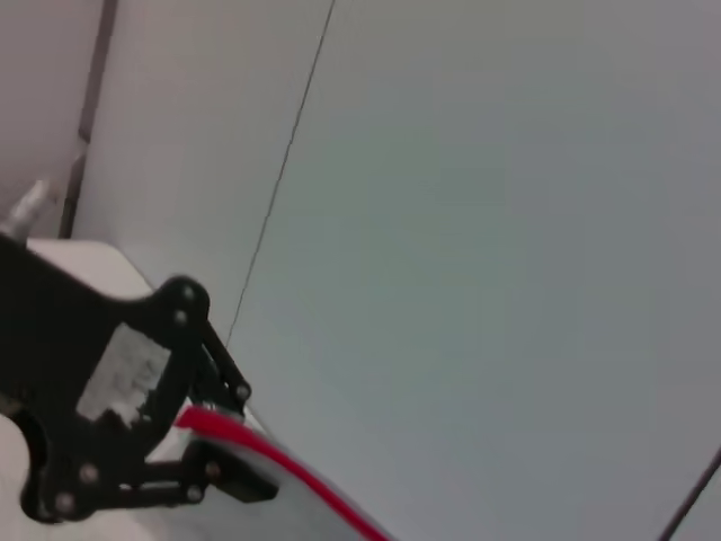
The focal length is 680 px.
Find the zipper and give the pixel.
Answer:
[283, 462]

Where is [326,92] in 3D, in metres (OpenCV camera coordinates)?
(-0.036, -0.154, 0.589)

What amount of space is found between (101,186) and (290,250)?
0.450 m

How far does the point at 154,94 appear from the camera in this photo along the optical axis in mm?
825

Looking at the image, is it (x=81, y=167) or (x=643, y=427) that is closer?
(x=643, y=427)

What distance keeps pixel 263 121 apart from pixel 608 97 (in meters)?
0.353

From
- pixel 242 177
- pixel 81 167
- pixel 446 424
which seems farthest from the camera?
pixel 81 167

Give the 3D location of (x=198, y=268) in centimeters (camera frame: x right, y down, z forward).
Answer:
(-18.7, -0.4, 75.4)

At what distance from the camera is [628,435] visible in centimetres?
39.0

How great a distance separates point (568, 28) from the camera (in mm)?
419

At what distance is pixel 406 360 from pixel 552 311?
0.138m

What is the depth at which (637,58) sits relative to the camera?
38.7cm

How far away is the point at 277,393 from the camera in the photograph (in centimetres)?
64.9

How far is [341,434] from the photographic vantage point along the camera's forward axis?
1.907 feet

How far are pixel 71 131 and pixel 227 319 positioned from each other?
430 millimetres

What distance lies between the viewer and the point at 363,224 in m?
0.557

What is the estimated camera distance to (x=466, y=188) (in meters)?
0.475

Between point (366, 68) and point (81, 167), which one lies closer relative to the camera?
point (366, 68)
